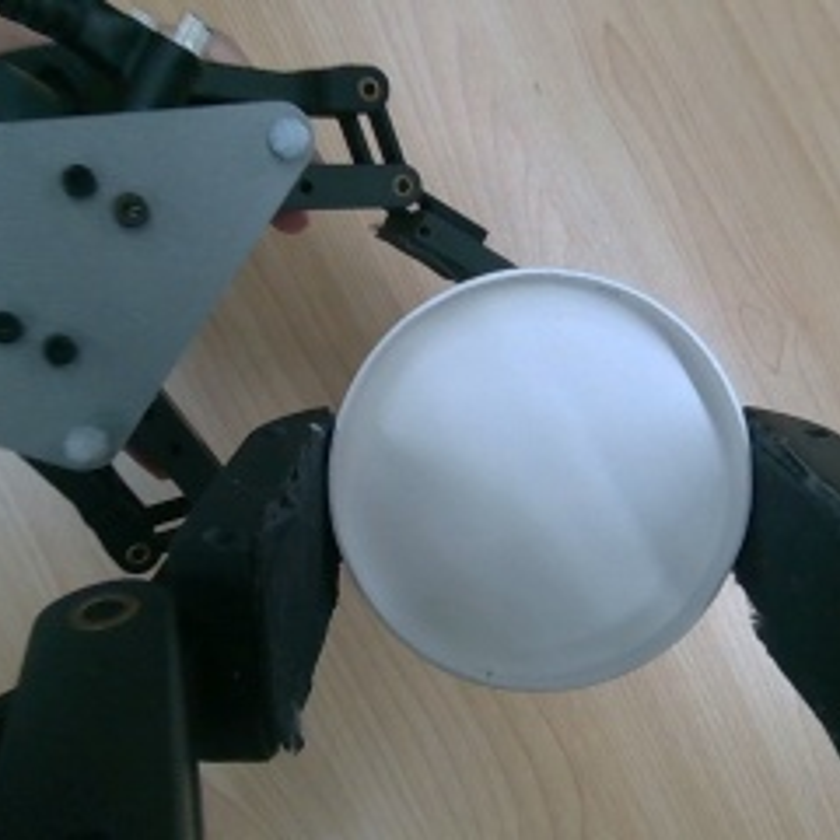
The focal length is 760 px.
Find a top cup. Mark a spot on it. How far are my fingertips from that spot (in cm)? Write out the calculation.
Where the fingertips would meet: at (527, 463), depth ≈ 11.2 cm
Top cup: at (533, 477), depth ≈ 9.3 cm
Forward = object depth - fingertip depth = 9.3 - 11.2 = -1.9 cm
Right of the fingertips ≈ -0.1 cm
Down from the fingertips ≈ 0.1 cm
Distance = √(forward² + right² + down²) = √((-1.9)² + (-0.1)² + 0.1²) = 1.9 cm
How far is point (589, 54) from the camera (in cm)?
30.2
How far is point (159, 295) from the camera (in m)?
0.124
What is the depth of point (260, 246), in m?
0.301
